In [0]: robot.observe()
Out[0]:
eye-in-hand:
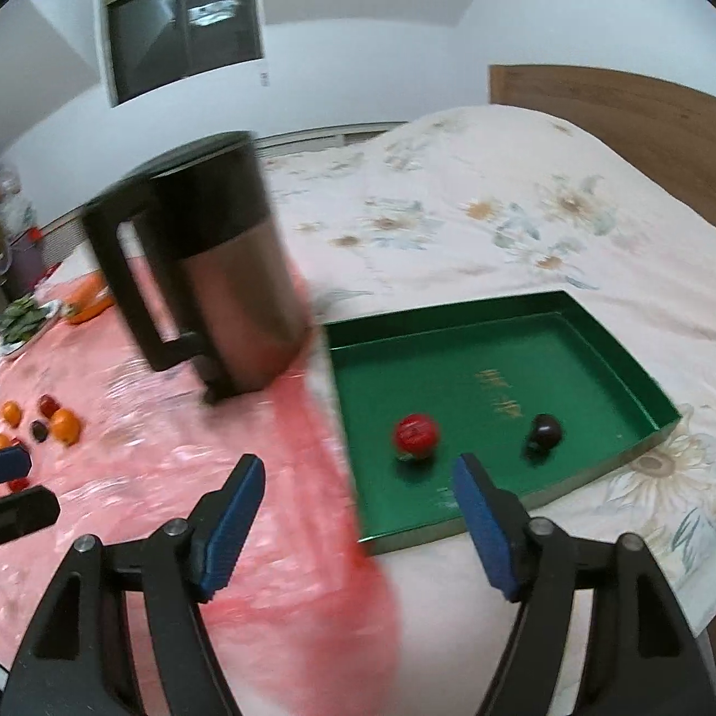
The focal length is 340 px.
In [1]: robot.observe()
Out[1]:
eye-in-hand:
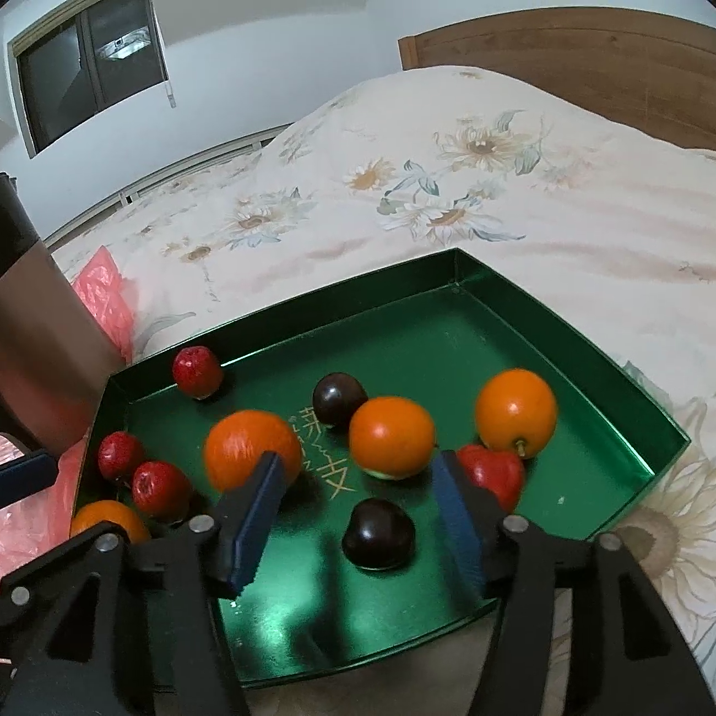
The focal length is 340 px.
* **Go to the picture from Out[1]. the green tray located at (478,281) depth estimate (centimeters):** 23.6
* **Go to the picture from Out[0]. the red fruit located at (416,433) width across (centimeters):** 3.3
